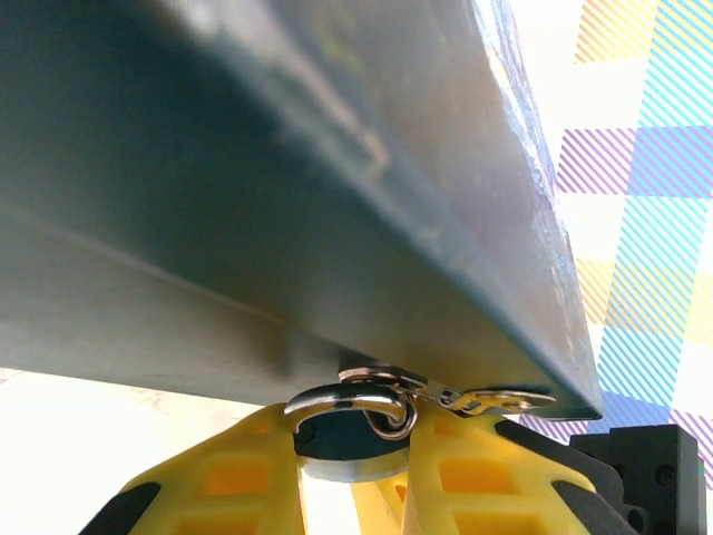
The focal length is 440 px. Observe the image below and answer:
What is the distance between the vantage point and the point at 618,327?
57.7 cm

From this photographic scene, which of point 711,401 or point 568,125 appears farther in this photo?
point 568,125

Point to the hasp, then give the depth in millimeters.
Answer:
[468,398], 89 millimeters

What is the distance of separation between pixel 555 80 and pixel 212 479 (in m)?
0.539

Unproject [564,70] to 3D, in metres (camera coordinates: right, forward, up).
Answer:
(0.251, 0.508, 0.232)

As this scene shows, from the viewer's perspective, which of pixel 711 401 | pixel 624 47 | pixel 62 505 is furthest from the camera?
pixel 624 47

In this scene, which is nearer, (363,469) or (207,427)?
(363,469)

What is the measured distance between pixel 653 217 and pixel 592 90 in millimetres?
190

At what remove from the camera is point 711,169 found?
1.703 ft

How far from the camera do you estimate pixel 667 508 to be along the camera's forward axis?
0.407 feet

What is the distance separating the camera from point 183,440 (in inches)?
5.93

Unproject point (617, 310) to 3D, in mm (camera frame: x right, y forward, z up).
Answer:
(356, 577, -55)

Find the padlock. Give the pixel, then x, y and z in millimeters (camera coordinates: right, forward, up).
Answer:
[340,446], at (-2, 78, -32)

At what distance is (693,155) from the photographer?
1.732 ft

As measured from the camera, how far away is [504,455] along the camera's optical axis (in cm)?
6.9

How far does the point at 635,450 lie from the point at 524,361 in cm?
10.6

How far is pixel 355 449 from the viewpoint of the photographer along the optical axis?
76mm

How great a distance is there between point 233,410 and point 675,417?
0.606m

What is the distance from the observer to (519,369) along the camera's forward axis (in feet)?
0.237
